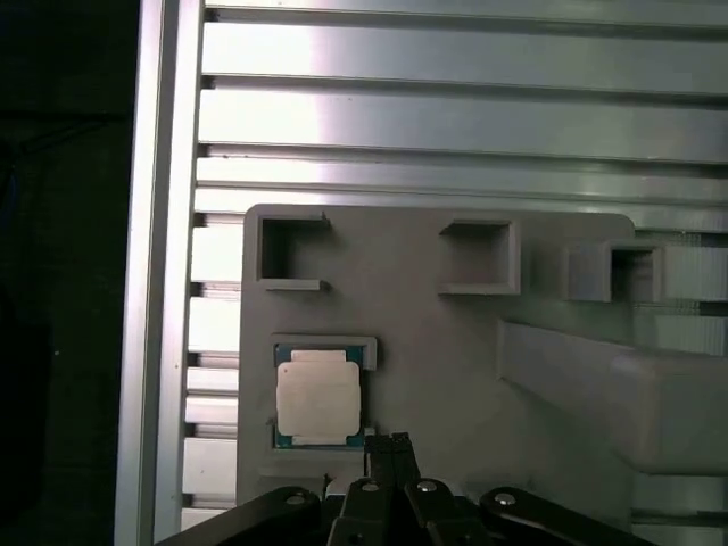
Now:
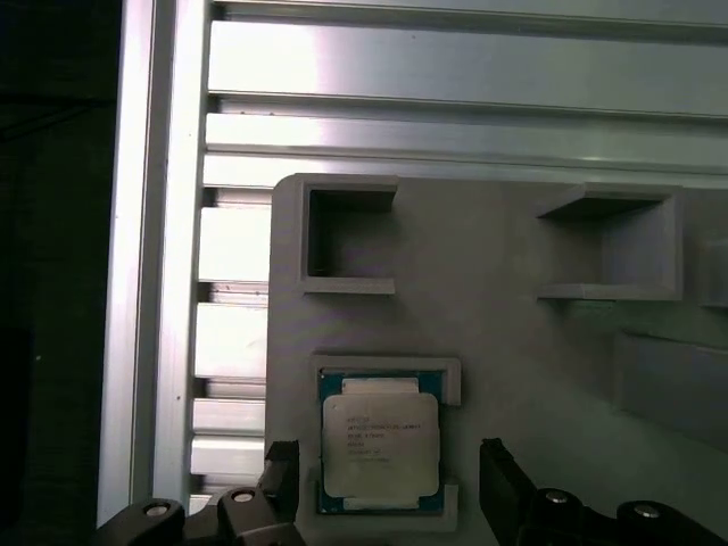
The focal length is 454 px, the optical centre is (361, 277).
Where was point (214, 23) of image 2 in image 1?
[203, 91]
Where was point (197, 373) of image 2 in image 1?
[190, 349]
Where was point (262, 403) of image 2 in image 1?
[236, 370]
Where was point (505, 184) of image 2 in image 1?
[415, 210]
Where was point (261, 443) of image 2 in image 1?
[235, 400]
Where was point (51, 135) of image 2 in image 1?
[68, 147]
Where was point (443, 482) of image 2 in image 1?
[363, 426]
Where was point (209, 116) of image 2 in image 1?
[199, 160]
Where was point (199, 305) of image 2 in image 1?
[191, 299]
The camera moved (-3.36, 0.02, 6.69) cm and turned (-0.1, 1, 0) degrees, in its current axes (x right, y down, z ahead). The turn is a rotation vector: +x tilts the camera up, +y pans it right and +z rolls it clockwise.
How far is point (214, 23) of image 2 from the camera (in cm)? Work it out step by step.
In image 1: (203, 91)
Lens distortion: small
With the camera's turn undone = (203, 91) rotated by (0.1, -1, 0) degrees = (194, 89)
Parallax in y = 89 - 23 = 66 px
Pixels from centre = 89 - 277 = -188 px
Depth = (focal length × move down - pixels from centre × move ahead) / parallax = (454 × 0.02 - (-188) × 6.69) / 66 = (9.08 - (-1257.72)) / 66 = 1266.8 / 66 = 19.2 cm
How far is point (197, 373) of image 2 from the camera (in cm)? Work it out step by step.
In image 1: (190, 349)
Lens distortion: small
With the camera's turn undone = (190, 349) rotated by (0.1, -1, 0) degrees = (181, 349)
Parallax in y = 349 - 373 = -24 px
Pixels from centre = 349 - 277 = 72 px
Depth = (focal length × move down - pixels from centre × move ahead) / parallax = (454 × 0.02 - 72 × 6.69) / (-24) = (9.08 - 481.68) / (-24) = -472.6 / (-24) = 19.7 cm
